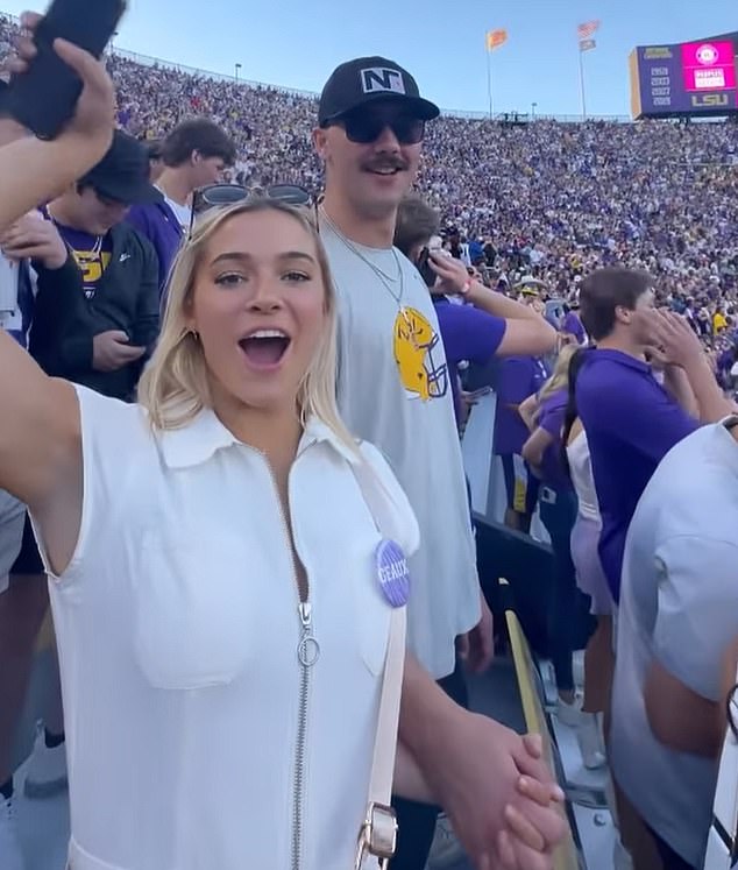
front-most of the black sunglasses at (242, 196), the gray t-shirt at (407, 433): The black sunglasses.
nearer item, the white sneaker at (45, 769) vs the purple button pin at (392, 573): The purple button pin.
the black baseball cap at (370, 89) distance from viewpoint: 206 centimetres.
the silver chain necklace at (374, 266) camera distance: 205 centimetres.
